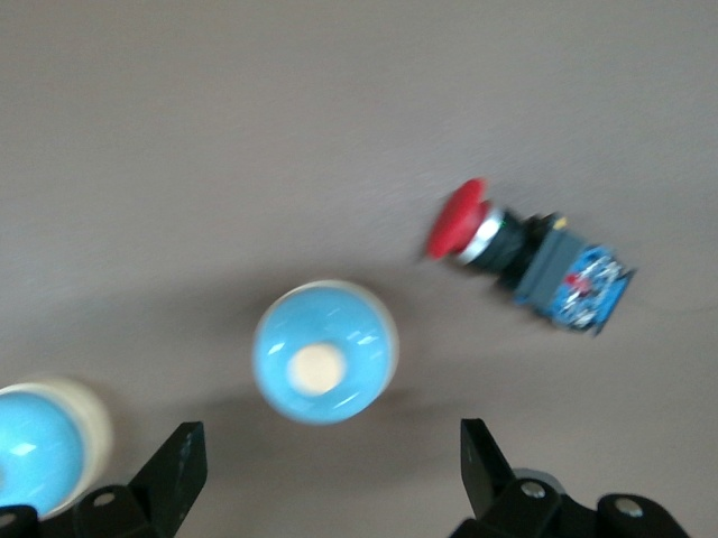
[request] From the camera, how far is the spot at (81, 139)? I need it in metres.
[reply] 0.206m
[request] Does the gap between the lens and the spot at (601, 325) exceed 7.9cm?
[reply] yes
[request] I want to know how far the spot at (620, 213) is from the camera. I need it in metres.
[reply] 0.201m
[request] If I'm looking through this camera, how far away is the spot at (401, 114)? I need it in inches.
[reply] 7.9in
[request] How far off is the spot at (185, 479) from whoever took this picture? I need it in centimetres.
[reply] 13.1cm
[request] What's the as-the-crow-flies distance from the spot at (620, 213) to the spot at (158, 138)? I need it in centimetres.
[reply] 22.0cm
